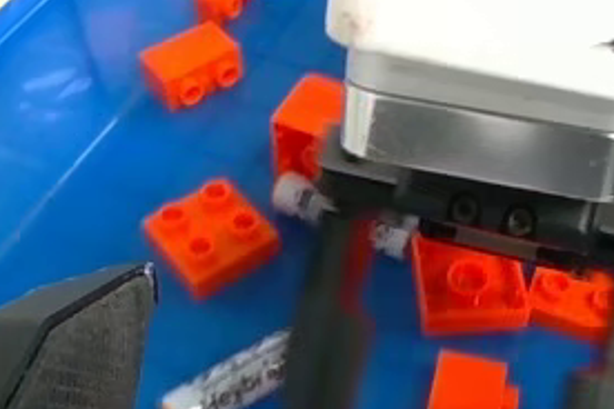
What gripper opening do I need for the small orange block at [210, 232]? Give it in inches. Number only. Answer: 1.2
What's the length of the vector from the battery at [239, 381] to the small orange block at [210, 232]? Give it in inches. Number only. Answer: 2.0
